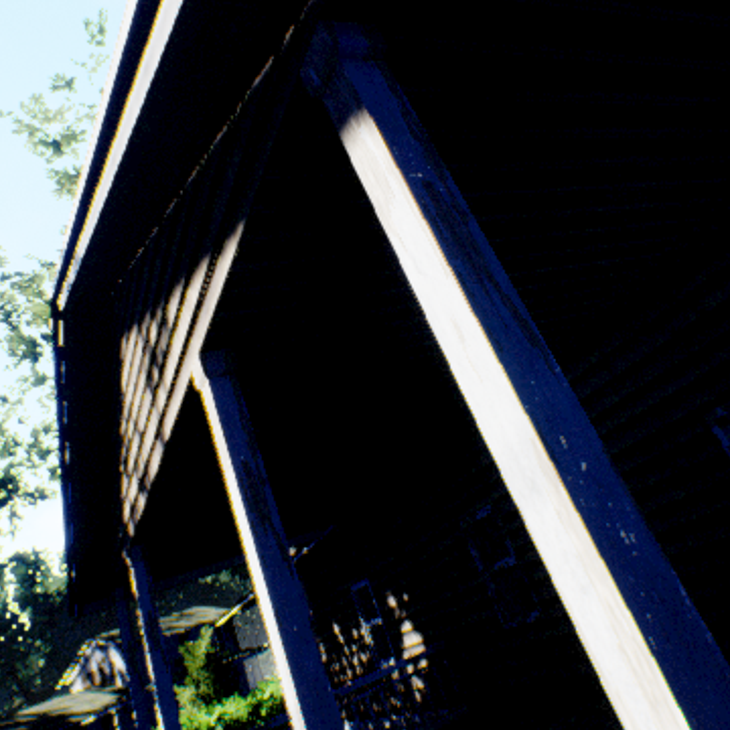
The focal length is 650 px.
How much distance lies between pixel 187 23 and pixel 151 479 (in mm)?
5063

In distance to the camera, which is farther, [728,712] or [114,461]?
[114,461]

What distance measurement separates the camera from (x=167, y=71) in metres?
2.29

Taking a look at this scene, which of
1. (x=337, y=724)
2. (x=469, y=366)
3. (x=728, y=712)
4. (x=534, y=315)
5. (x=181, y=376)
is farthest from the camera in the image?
(x=534, y=315)

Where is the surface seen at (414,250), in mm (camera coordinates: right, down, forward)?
(149, -363, 1963)

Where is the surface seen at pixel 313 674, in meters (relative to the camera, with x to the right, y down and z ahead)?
(-0.28, 1.57, 3.65)

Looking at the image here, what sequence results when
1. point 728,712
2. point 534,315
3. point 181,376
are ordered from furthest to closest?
1. point 534,315
2. point 181,376
3. point 728,712

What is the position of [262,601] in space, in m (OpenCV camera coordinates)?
(-0.58, 1.28, 3.84)

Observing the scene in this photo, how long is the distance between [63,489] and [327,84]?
26.0 ft

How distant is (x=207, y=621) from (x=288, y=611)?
60359 mm

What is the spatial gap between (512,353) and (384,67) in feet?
3.80

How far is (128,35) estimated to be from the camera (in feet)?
7.22

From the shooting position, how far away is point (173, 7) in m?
1.96

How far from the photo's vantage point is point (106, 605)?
35.0ft

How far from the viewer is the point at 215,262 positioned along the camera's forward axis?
364 cm

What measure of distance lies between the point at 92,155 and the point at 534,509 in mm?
2786

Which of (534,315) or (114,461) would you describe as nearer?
(534,315)

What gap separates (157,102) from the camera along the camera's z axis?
2.51m

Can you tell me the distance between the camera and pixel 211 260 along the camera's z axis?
3702 millimetres

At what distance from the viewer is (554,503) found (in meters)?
1.66

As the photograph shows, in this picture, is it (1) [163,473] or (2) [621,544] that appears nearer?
(2) [621,544]

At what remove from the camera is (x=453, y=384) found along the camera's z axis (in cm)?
709

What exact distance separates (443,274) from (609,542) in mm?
793
